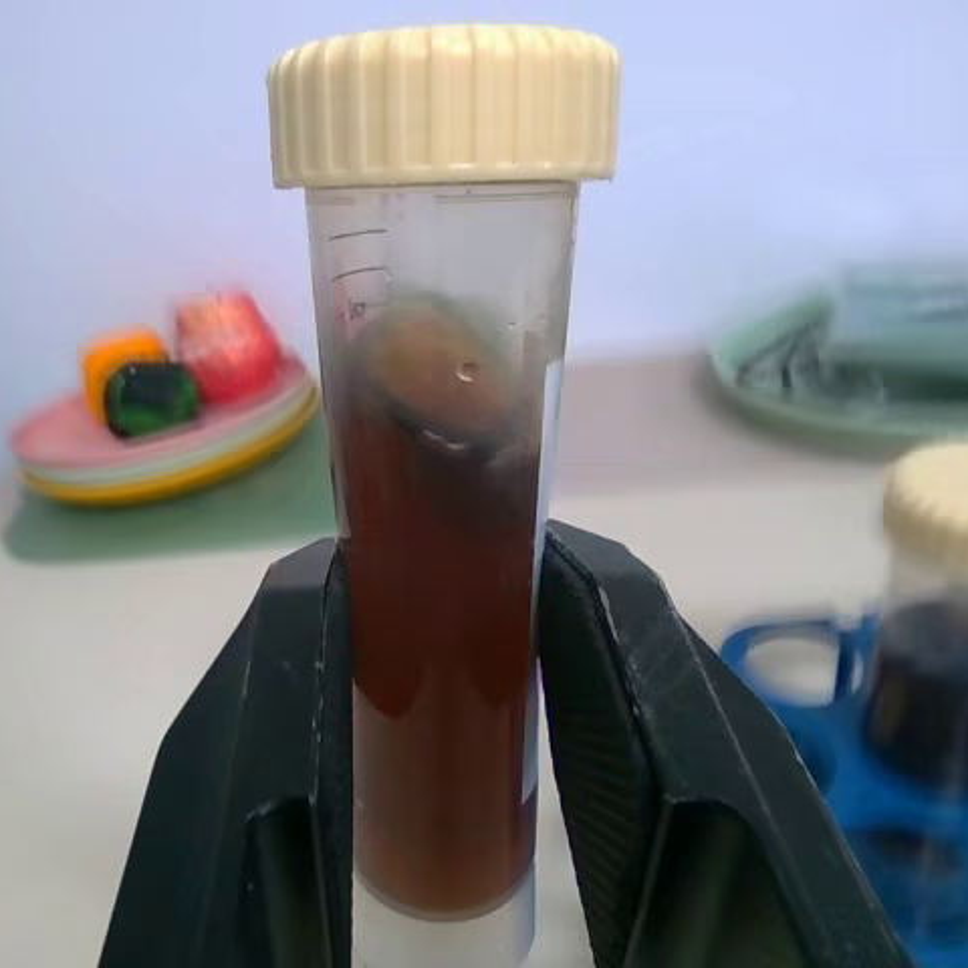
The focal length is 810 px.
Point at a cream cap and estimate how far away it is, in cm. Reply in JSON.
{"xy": [442, 101], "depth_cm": 6.6}
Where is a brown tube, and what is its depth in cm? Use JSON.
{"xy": [438, 543], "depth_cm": 8.1}
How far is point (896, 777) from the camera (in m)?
0.185
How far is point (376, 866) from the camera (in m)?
0.101
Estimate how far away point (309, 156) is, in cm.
7.3
